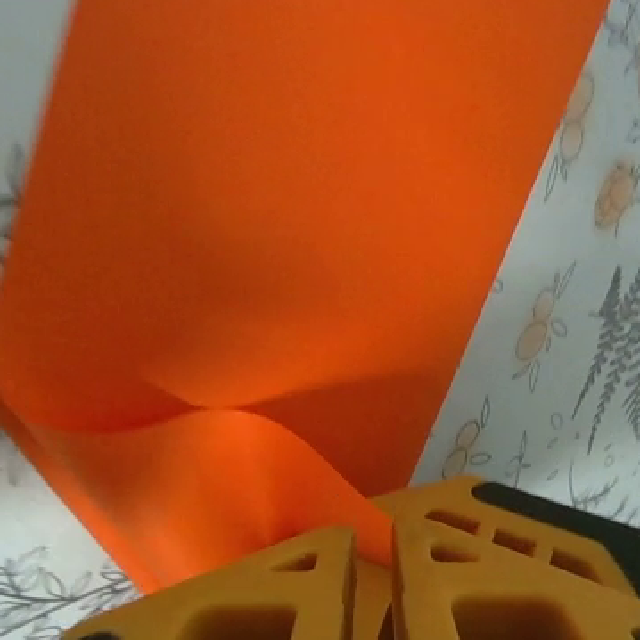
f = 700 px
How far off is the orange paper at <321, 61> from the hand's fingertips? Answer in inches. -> It measures 2.8 in.
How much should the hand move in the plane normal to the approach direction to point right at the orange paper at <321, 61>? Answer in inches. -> You'd move 0.3 in left and 2.3 in up.
